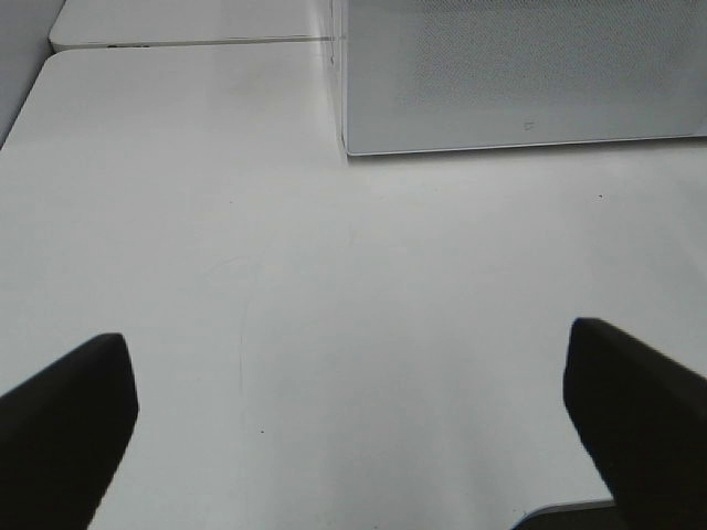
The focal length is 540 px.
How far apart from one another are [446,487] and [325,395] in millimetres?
98

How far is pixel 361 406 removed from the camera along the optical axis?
1.232ft

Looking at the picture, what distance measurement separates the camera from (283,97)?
2.024 feet

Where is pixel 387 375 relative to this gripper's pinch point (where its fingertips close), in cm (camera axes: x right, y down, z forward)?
(2.6, 6.5, 27.0)

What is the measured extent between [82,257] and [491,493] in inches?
14.41

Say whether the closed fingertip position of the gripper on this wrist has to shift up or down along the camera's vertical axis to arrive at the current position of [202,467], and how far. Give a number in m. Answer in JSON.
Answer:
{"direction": "down", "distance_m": 0.113}

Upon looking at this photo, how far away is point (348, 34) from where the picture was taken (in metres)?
0.439

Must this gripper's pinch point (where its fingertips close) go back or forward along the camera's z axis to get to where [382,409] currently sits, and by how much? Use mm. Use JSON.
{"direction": "forward", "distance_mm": 254}

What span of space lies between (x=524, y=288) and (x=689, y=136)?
0.272 meters

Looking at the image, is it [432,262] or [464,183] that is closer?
[432,262]

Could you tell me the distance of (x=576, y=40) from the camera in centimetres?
46.1

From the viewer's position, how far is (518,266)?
455 mm

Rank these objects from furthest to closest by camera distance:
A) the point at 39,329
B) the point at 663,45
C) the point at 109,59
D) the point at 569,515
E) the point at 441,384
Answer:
the point at 109,59 > the point at 663,45 > the point at 39,329 > the point at 441,384 > the point at 569,515

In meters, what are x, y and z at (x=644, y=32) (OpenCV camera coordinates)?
(0.245, -0.175, 0.461)

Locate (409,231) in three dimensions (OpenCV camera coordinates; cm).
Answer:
(5.1, -0.8, 48.2)

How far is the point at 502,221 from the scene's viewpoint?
1.605 ft

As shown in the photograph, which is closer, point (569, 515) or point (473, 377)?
point (569, 515)

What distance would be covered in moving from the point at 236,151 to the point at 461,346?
300 millimetres

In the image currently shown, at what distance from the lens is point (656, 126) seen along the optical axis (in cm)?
53.9

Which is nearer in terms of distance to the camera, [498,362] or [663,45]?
[498,362]

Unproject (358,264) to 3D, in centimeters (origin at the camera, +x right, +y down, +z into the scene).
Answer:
(0.6, 2.0, 45.9)

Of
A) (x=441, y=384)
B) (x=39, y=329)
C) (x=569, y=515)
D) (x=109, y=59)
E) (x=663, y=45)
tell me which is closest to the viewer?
(x=569, y=515)

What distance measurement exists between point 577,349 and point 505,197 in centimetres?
40.9

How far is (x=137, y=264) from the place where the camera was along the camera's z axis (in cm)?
46.0

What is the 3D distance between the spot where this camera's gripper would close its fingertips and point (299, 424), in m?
0.266

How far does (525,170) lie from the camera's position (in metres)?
0.533

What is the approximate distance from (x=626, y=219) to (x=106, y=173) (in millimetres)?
489
